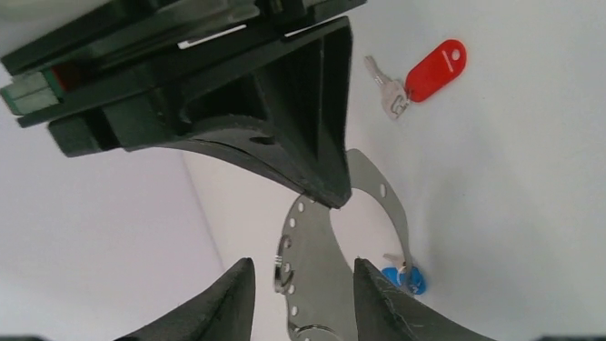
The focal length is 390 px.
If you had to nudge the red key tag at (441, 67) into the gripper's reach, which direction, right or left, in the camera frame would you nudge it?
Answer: left
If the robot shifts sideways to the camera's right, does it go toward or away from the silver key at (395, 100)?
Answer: toward
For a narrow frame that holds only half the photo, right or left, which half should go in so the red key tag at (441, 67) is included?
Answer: right
